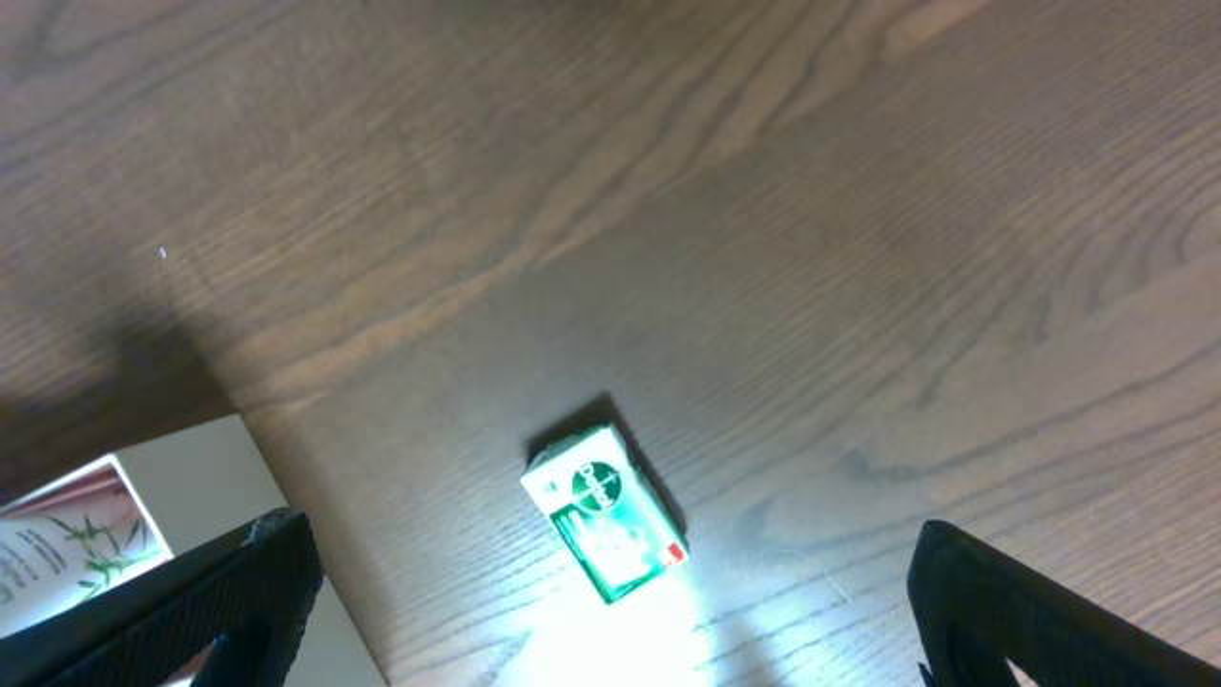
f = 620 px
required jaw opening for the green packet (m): 0.055
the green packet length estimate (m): 0.088
